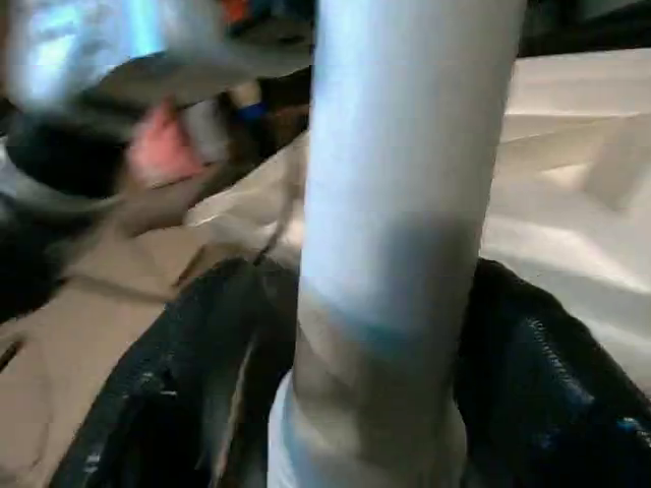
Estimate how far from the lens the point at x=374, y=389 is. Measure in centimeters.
7.3 cm.
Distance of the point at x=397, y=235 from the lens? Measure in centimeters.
6.4 cm.
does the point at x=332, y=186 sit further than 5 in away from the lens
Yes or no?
No.
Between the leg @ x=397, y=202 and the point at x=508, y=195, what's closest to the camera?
The leg @ x=397, y=202.
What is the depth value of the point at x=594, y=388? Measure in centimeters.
6.0 cm.
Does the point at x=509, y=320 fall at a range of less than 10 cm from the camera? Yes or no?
Yes.
